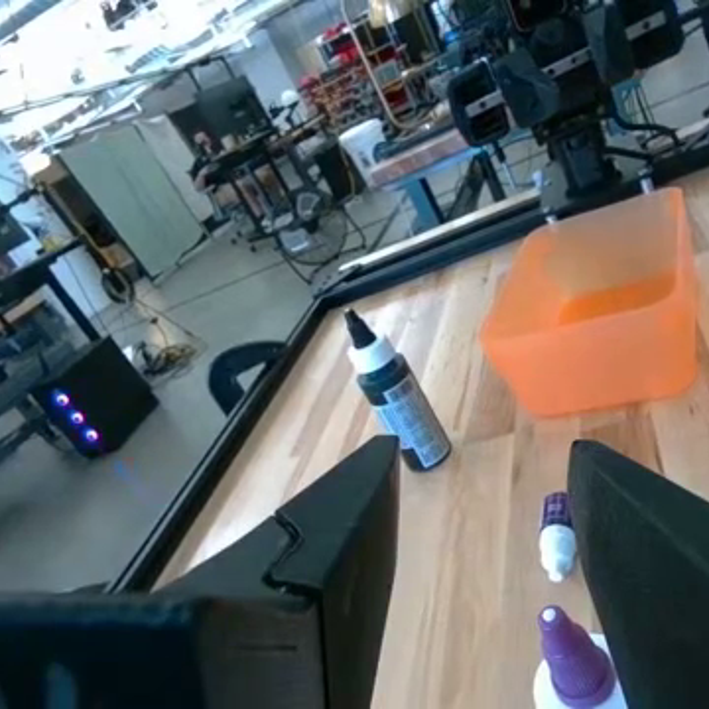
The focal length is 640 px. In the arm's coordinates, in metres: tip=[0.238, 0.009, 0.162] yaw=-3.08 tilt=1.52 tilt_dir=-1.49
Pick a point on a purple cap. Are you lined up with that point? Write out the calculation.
Purple cap: at (583, 678)
Going straight down, the gripper lands: below the picture
Error right in the picture: about -0.004 m
Error up in the picture: about 0.011 m
Picture right, in the arm's axes = (cos(yaw), sin(yaw)) = (cos(-3.08), sin(-3.08)) = (-0.998, -0.062)
Picture up, in the arm's axes = (-sin(yaw), cos(yaw)) = (0.062, -0.998)
Move = error right * picture right + error up * picture up = -0.004 * (-0.998, -0.062) + 0.011 * (0.062, -0.998) = (0.005, -0.011) m
Target = tip + move = (0.238, 0.009) + (0.005, -0.011) = (0.243, -0.002) m
Length of the move = sqrt(0.005^2 + (-0.011)^2) = 0.012 m
Lined up (within 0.02 m)? 0.012 < 0.02, so yes
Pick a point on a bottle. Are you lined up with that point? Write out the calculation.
Bottle: at (386, 381)
Going straight down, the gripper lands: below the picture
Error right in the picture: about -0.084 m
Error up in the picture: about 0.277 m
Picture right, in the arm's axes = (cos(yaw), sin(yaw)) = (cos(-3.08), sin(-3.08)) = (-0.998, -0.062)
Picture up, in the arm's axes = (-sin(yaw), cos(yaw)) = (0.062, -0.998)
Move = error right * picture right + error up * picture up = -0.084 * (-0.998, -0.062) + 0.277 * (0.062, -0.998) = (0.101, -0.271) m
Target = tip + move = (0.238, 0.009) + (0.101, -0.271) = (0.339, -0.262) m
Length of the move = sqrt(0.101^2 + (-0.271)^2) = 0.289 m
Lined up (within 0.02 m)? 0.289 >= 0.02, so no
